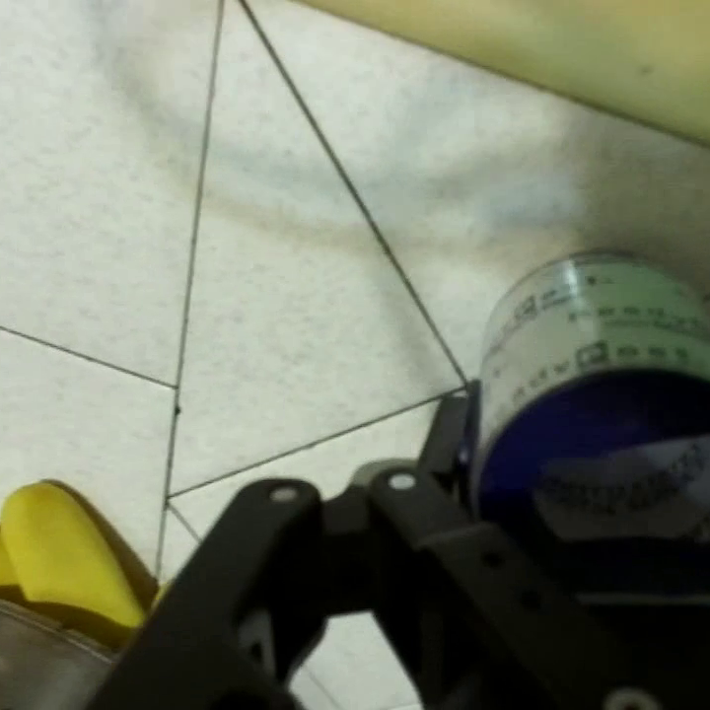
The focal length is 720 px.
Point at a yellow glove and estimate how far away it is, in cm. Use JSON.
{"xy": [50, 560], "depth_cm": 22.7}
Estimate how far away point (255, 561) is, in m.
0.100
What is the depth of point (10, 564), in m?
0.237
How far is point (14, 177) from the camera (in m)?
0.178
